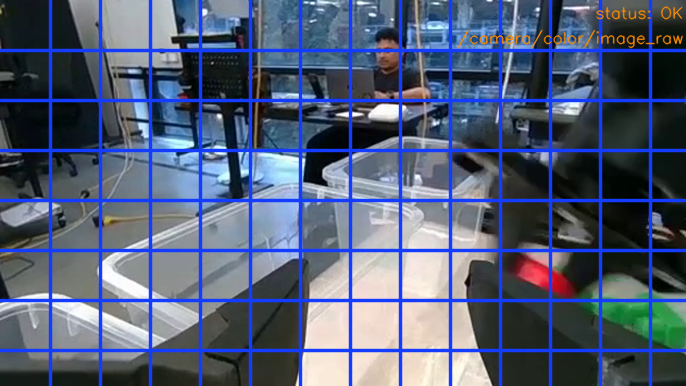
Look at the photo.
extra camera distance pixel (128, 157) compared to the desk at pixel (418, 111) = 204.1 centimeters
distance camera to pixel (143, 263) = 36.1 centimeters
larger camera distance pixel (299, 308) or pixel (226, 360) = Pixel (299, 308)
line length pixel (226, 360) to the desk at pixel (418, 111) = 241.6 centimeters
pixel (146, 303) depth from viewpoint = 28.2 centimeters
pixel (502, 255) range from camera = 26.8 centimeters
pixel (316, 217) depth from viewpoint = 50.9 centimeters
